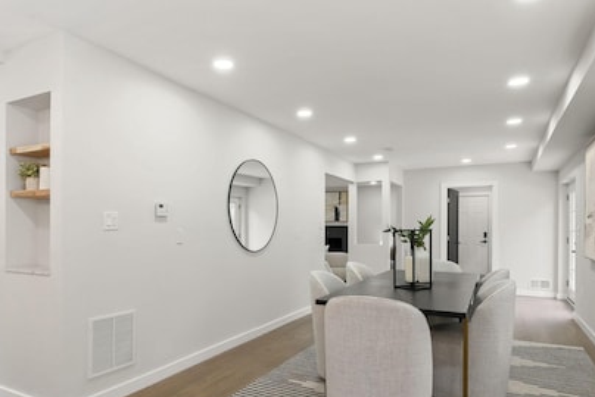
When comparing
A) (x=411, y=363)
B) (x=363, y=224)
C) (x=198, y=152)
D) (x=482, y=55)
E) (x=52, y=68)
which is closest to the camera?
(x=411, y=363)

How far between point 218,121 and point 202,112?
9.8 inches

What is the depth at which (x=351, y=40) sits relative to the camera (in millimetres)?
2908

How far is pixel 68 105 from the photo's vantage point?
2.67m

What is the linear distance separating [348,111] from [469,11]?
202 centimetres

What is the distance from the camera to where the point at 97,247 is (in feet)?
9.15

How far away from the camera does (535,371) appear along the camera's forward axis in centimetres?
356

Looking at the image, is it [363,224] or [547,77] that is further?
[363,224]

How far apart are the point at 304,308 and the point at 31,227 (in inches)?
141

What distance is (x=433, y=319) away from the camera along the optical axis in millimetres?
2989

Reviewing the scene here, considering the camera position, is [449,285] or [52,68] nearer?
[52,68]

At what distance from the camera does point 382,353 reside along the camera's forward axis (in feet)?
6.90

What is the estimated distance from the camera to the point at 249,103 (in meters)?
4.21

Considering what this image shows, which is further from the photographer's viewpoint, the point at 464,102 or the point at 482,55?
the point at 464,102

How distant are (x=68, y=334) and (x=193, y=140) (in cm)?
187

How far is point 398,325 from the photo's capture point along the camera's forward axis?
2.08m

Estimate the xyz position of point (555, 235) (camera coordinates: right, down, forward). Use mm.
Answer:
(4322, 658, 7578)

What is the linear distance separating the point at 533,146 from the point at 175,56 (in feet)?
17.7

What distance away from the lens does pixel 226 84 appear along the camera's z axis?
12.0 feet

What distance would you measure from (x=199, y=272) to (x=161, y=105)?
1434mm

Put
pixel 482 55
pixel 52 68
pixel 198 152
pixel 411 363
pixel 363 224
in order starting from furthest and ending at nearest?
pixel 363 224 > pixel 198 152 > pixel 482 55 > pixel 52 68 > pixel 411 363

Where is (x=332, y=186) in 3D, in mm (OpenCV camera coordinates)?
(675, -230, 8927)

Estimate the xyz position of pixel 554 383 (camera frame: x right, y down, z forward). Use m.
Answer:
(1.93, 1.40, 3.30)
